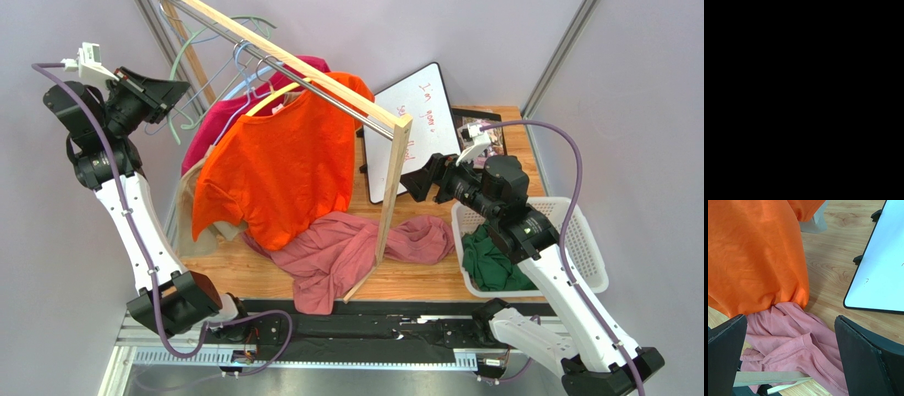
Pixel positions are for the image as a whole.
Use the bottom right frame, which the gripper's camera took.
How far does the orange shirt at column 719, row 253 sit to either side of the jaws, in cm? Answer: Close to 13.2 cm to the left.
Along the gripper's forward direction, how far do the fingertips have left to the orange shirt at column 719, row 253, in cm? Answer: I'd say 19.4 cm.
